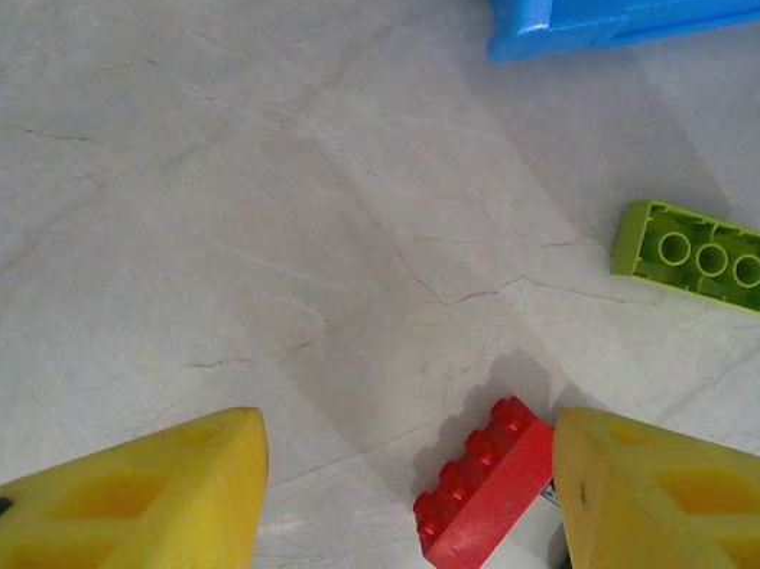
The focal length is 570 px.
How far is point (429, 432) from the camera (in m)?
0.23
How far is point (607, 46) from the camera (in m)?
0.22
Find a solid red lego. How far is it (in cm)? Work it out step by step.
Position in the image: (483, 500)
Edges: (449, 461), (519, 517)
Size in the image = sqrt((519 - 449)^2 + (517 - 461)^2) = 90 px
Actual size: about 3.4 cm
Depth = focal length * actual size / size in the image = 570 * 3.4 / 90 = 21.5 cm
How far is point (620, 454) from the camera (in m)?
0.07
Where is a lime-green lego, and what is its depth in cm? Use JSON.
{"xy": [702, 256], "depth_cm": 23.2}
